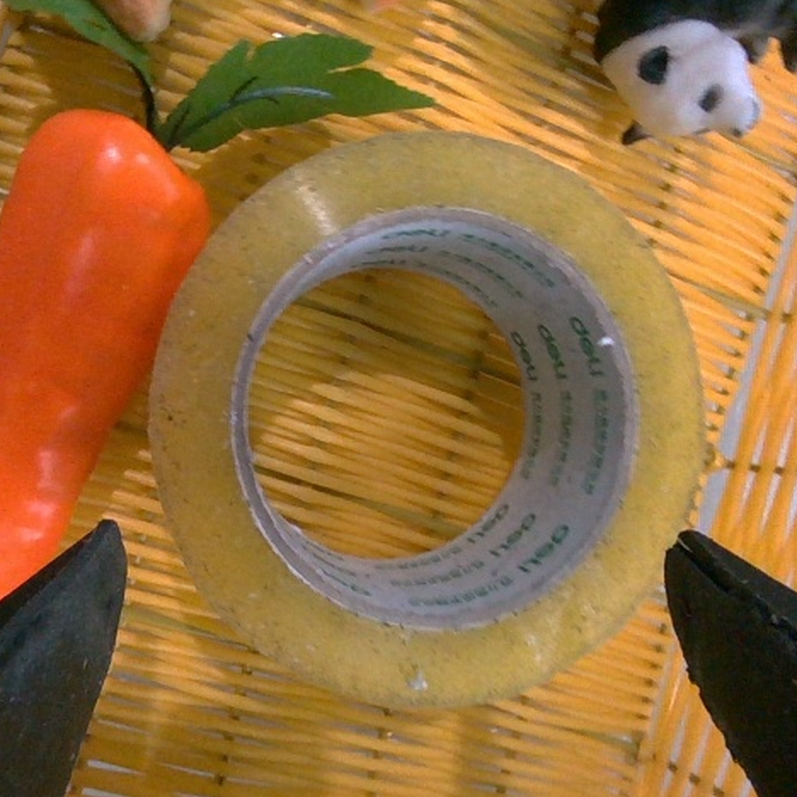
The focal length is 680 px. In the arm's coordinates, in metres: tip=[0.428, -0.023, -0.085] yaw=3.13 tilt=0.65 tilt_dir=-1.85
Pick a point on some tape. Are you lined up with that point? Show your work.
Tape: at (416, 644)
Spot straight below the gripper: (300, 519)
Offset right in the image ≈ 0.013 m
Offset up in the image ≈ -0.020 m
Image right, in the arm's axes = (cos(yaw), sin(yaw)) = (cos(3.13), sin(3.13)) = (-1.000, 0.012)
Image up, in the arm's axes = (-sin(yaw), cos(yaw)) = (-0.012, -1.000)
Move = offset right × image right + offset up × image up = 0.013 × (-1.000, 0.012) + (-0.020) × (-0.012, -1.000) = (-0.013, 0.020) m
Goal = tip + move = (0.428, -0.023) + (-0.013, 0.020) = (0.415, -0.003) m
Length of the move = √((-0.013)² + 0.020²) = 0.024 m
Lined up (within 0.02 m)? 0.024 ≥ 0.02, so no
